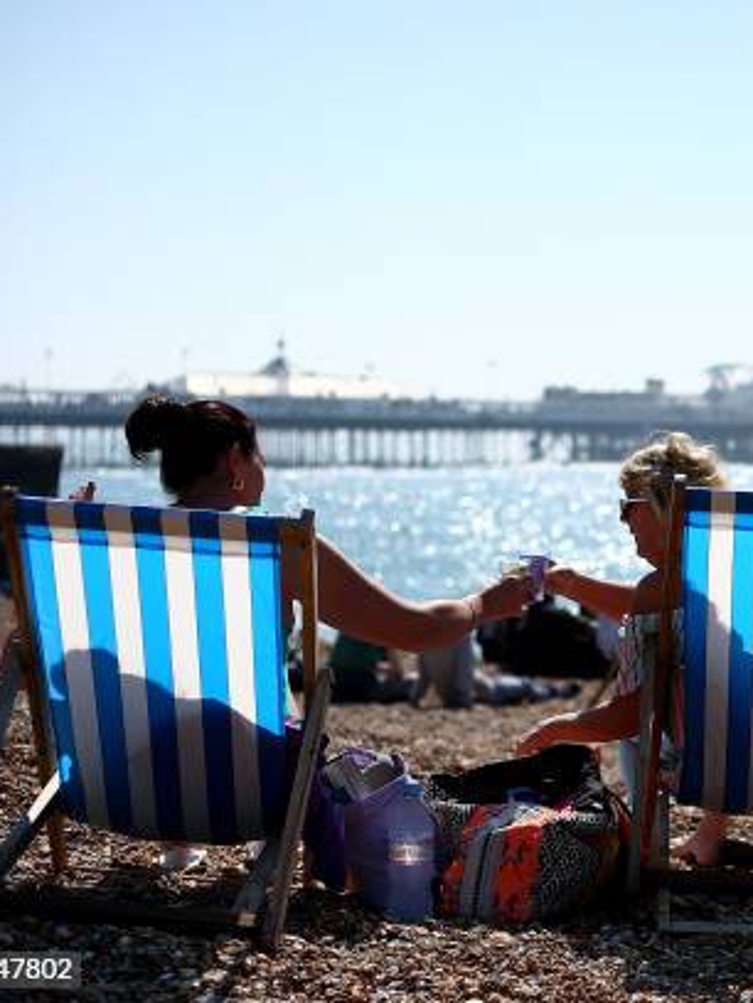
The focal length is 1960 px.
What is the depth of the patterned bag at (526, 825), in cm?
307.6
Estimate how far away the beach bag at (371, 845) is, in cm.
305.7
